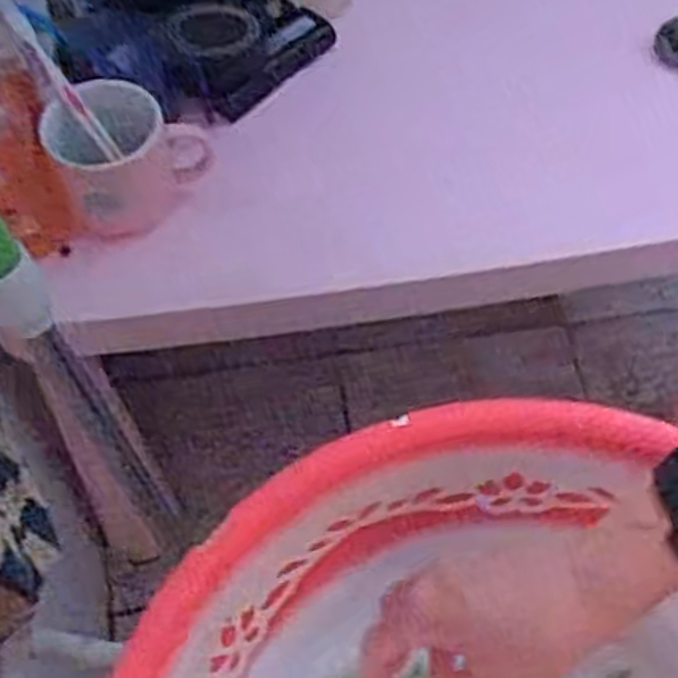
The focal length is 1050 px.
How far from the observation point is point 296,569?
553 millimetres

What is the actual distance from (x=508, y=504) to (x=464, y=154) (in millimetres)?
640

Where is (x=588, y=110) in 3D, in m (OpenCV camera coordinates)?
(0.282, -0.258, 1.183)

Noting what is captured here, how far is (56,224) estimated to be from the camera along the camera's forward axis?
0.812m

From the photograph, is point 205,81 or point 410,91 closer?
point 205,81

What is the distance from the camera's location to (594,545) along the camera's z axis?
430 millimetres

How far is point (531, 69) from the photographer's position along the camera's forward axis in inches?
44.90

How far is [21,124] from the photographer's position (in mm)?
775

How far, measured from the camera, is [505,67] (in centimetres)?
112.3

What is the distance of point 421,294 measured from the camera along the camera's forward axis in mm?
837

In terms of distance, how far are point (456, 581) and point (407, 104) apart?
28.06 inches

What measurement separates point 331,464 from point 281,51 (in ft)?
1.682

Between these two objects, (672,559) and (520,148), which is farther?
(520,148)

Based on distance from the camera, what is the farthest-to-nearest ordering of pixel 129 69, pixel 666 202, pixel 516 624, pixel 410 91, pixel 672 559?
pixel 666 202 → pixel 410 91 → pixel 129 69 → pixel 516 624 → pixel 672 559

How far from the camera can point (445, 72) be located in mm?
1097

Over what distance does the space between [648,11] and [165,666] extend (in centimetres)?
92.9

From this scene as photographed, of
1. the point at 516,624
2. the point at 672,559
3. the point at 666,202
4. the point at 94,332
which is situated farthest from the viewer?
the point at 666,202

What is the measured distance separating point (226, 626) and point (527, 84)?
78.9 cm

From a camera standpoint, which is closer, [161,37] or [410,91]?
[161,37]

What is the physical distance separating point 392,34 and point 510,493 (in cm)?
61.6

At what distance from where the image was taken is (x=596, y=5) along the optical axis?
1127mm

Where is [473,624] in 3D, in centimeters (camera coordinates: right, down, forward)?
(6.0, 12.7, 45.8)

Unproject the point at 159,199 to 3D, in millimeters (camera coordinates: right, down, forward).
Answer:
(-143, -111, 846)
